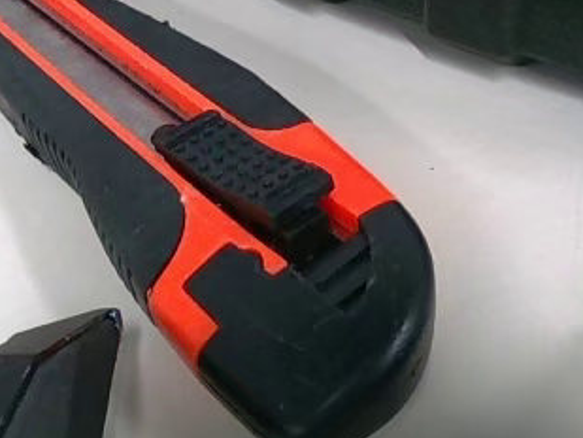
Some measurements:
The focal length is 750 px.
At which pixel can you see the knife, and how far away, in centimetres? (Use "unknown" if it's out of view.)
=> (182,201), 10.9 cm
Q: distance between pixel (317,357) and pixel (163,395)?
=> Around 2.6 cm.
